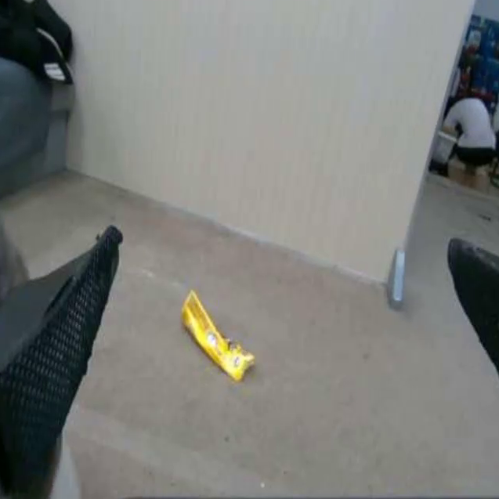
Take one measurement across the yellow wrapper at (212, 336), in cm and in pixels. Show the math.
Physical size ≈ 18.1 cm
Edges: (183, 304), (244, 370)
Size in pixels = √((244 − 183)² + (370 − 304)²) = 90 px
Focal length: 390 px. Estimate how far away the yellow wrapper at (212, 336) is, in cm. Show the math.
Depth = focal length × physical size ÷ size in pixels = 390 × 18.1 ÷ 90 = 78.4 cm
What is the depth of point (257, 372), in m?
0.797
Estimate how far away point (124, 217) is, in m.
1.222
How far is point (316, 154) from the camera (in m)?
1.253
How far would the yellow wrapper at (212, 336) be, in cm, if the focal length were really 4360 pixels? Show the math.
Depth = focal length × physical size ÷ size in pixels = 4360 × 18.1 ÷ 90 = 876.8 cm
